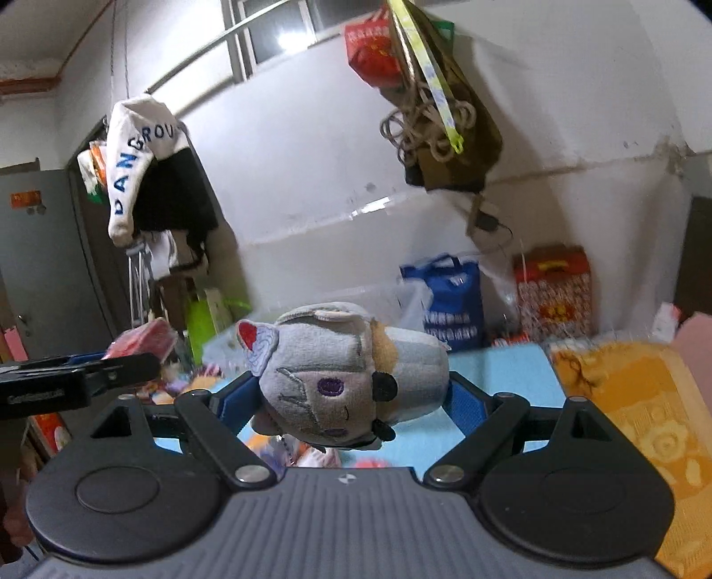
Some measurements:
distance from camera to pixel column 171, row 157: 117 centimeters
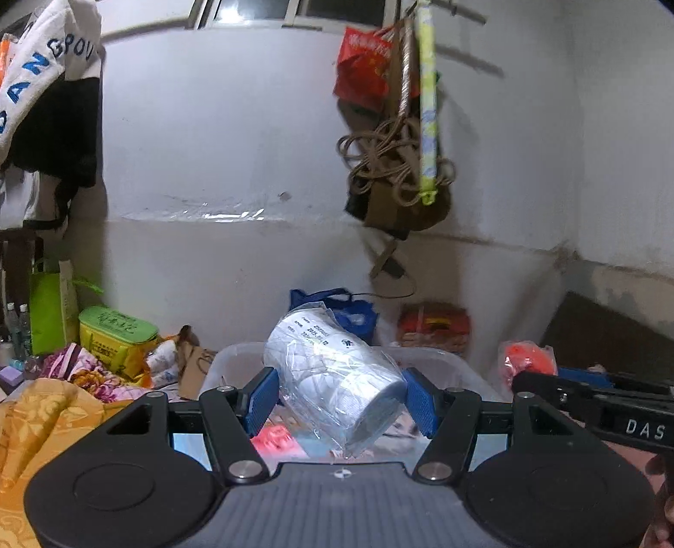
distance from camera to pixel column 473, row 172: 101 centimeters
